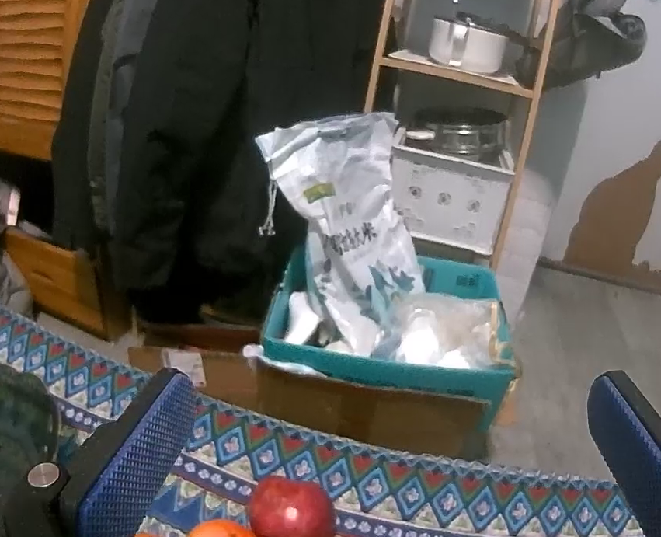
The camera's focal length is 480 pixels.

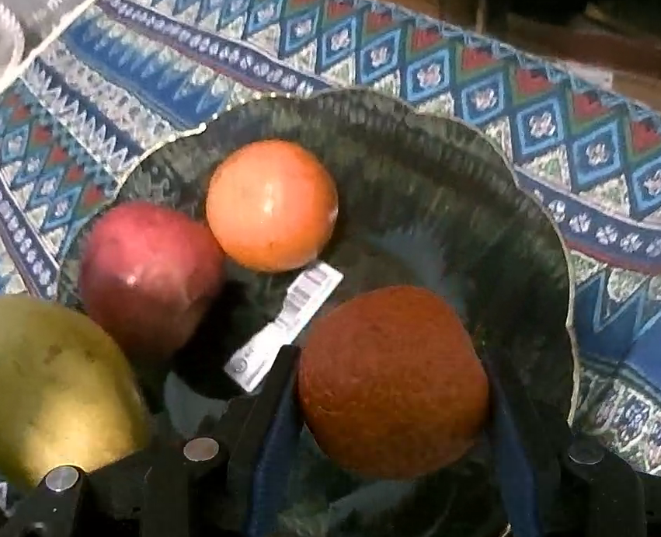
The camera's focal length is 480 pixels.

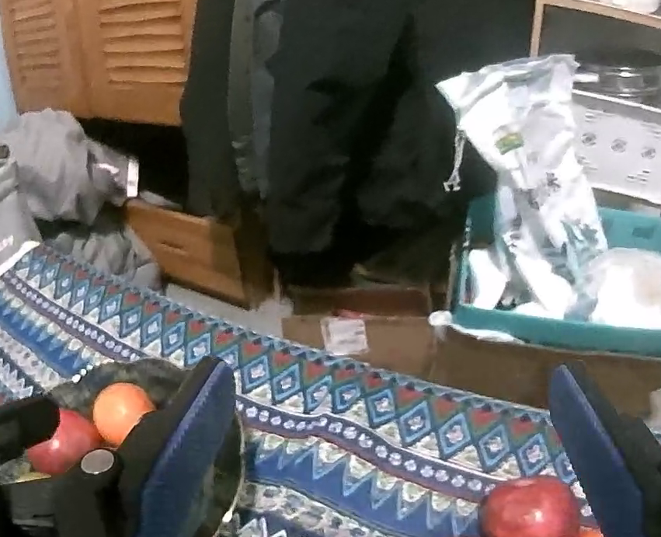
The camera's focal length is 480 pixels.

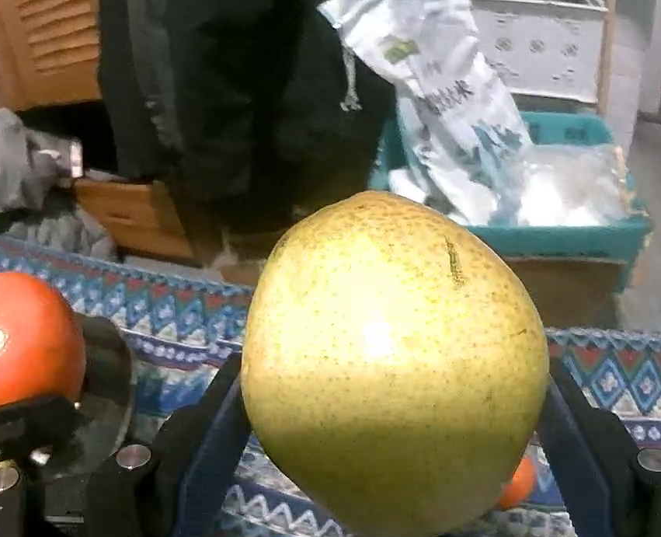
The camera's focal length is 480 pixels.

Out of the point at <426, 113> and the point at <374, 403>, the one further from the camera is the point at <426, 113>.
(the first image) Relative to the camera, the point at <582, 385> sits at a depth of 1115mm.
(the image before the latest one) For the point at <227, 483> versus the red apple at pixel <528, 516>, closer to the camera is the red apple at pixel <528, 516>.
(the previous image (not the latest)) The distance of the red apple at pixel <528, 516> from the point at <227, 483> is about 222mm.
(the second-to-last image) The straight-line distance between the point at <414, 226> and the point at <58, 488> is 691mm.
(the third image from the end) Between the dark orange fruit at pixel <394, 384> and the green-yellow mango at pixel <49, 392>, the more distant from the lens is the green-yellow mango.
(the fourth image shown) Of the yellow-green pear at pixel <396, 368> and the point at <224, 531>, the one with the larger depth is the point at <224, 531>.
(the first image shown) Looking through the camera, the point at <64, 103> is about 713mm away.
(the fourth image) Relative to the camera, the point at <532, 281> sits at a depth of 562mm.
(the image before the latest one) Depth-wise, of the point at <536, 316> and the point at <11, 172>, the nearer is the point at <536, 316>.
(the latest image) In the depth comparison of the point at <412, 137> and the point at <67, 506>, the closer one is the point at <67, 506>.
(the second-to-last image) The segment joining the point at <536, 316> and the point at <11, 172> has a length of 770mm.
